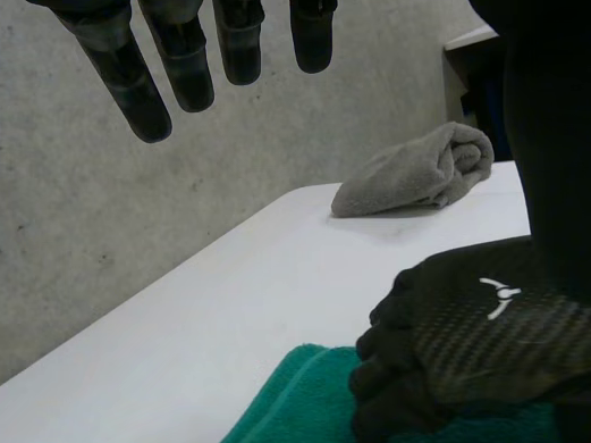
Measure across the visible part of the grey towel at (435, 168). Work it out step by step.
Real size ~ 25.0 cm
Endpoints: (334, 215), (490, 144)
Apparent size = sqrt((490 - 334)**2 + (215 - 144)**2) = 171 px
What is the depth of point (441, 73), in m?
1.632
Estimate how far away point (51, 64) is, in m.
0.619
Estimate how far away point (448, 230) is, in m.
0.550
